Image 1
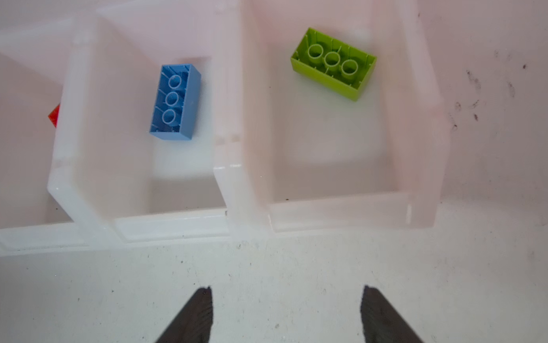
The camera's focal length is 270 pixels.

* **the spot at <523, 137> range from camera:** 19.1cm
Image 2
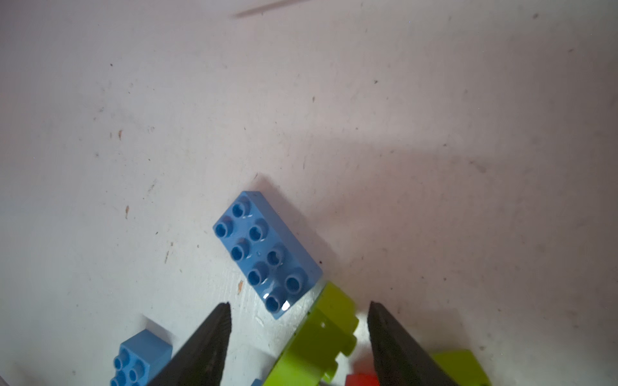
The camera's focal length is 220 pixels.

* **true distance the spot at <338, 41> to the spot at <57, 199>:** 29.8cm
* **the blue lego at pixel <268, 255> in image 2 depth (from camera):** 11.7cm
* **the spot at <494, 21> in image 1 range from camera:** 21.0cm
